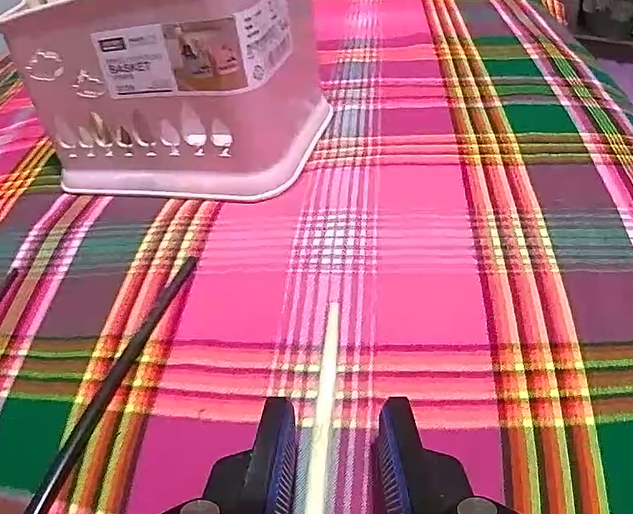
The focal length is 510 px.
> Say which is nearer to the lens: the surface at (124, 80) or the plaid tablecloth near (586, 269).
the plaid tablecloth near (586, 269)
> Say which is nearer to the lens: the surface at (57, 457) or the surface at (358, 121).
the surface at (57, 457)
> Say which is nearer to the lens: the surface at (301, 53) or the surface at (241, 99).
the surface at (241, 99)
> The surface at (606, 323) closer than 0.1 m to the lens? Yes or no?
no
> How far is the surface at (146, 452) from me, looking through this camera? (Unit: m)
0.147 m
